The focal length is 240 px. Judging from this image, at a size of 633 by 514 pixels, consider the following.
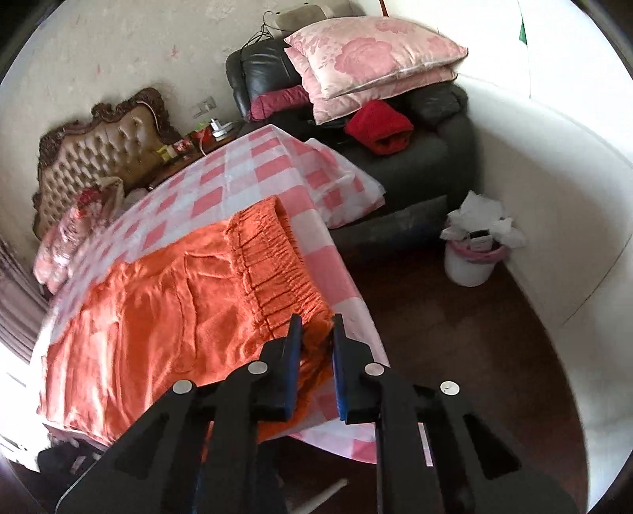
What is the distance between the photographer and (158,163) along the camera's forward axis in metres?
1.26

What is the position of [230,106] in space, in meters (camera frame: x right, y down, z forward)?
(-0.548, -0.974, 1.225)

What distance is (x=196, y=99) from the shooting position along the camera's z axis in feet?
3.69

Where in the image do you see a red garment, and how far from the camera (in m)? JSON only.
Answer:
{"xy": [380, 127], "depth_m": 0.622}

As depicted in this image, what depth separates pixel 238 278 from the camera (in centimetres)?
16.7

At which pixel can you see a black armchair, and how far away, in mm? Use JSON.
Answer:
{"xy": [427, 166], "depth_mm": 658}

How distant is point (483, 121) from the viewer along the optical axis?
57.3 cm

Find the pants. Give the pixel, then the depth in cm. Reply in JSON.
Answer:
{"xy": [158, 308], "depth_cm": 19.3}

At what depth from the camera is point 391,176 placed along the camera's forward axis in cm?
66.6

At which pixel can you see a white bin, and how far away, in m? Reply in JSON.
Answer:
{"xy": [471, 257], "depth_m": 0.652}

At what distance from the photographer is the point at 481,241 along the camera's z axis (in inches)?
23.89

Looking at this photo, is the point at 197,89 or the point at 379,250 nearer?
the point at 379,250

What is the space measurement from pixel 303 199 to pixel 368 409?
0.22 metres

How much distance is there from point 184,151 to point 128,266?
1.22 metres

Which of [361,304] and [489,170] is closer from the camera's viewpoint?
[361,304]

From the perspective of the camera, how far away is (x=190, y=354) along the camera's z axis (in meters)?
0.15

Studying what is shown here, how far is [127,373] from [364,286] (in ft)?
2.90

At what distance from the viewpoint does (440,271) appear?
2.914ft

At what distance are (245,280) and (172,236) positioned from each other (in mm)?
220

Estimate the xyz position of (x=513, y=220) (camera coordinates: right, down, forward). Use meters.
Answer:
(0.665, -0.145, 0.634)

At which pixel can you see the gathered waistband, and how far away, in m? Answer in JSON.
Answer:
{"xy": [273, 261], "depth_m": 0.163}

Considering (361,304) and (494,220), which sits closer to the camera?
(361,304)

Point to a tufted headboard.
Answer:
(99, 158)
